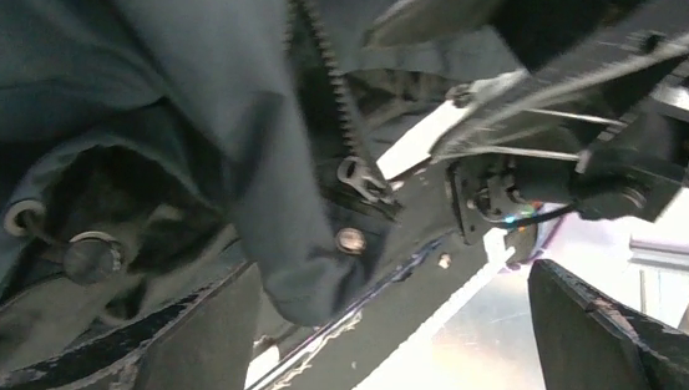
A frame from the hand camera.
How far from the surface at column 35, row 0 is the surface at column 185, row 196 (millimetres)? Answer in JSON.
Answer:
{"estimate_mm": 100}
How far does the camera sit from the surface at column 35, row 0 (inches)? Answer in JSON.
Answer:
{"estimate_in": 6.8}
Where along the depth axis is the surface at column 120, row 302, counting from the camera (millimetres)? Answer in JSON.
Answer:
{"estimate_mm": 234}
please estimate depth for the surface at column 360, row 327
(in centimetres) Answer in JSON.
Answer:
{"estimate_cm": 35.6}
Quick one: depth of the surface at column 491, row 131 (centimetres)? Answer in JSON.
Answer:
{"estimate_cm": 19.8}
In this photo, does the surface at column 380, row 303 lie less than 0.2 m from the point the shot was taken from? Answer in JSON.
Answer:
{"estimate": false}
